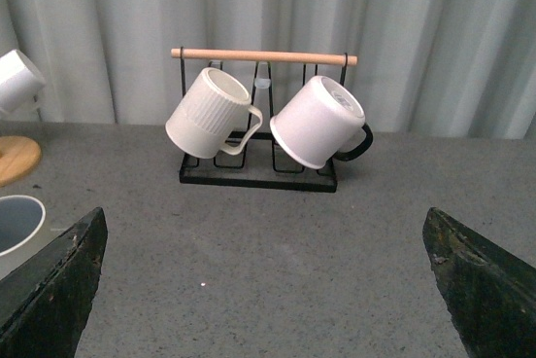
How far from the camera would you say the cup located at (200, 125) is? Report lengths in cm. 49.2
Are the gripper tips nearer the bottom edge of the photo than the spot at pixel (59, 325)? nope
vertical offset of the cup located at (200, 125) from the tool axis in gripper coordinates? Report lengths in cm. down 17.1
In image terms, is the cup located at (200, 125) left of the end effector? yep
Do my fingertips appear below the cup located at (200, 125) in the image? yep
